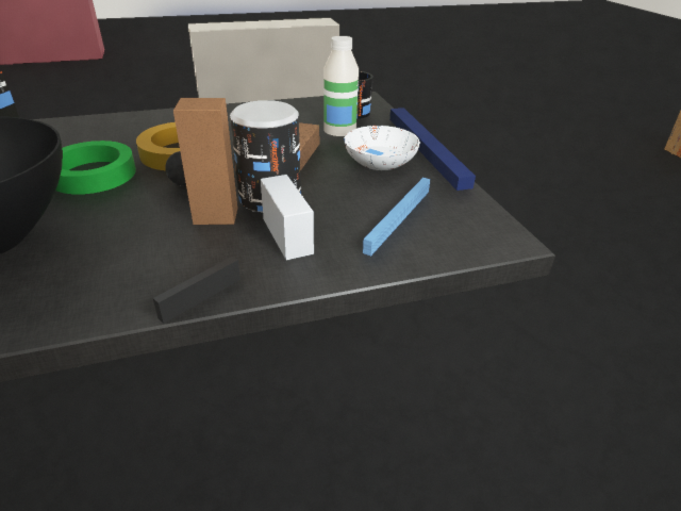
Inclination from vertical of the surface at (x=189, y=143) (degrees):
0
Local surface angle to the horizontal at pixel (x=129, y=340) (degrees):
89
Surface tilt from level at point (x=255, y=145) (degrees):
90
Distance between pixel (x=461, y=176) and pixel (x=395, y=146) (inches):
5.0
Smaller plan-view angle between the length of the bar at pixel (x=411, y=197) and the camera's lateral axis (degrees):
60
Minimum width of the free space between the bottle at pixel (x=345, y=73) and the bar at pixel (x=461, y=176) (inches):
2.6
